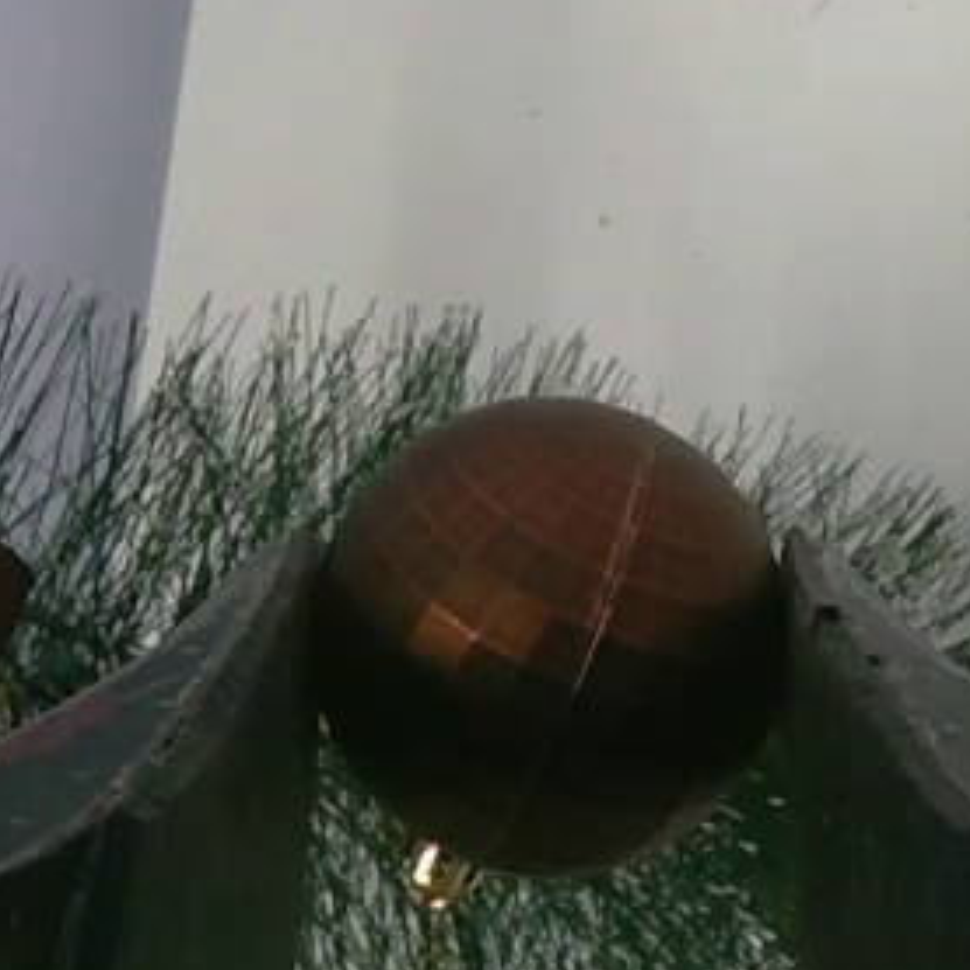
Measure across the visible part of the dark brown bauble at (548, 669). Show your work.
Actual size ≈ 4.5 cm
Edge pixels: (548, 400), (548, 873)
Apparent size = 873 - 400 = 473 px
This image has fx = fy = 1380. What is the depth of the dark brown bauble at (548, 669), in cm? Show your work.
Distance = focal length × actual size / apparent size = 1380 × 4.5 / 473 = 13.1 cm
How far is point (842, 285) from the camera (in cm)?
38.4
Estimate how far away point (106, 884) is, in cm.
6.9
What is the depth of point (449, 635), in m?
0.122
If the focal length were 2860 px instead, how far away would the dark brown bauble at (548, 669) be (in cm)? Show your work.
Distance = focal length × actual size / apparent size = 2860 × 4.5 / 473 = 27.2 cm
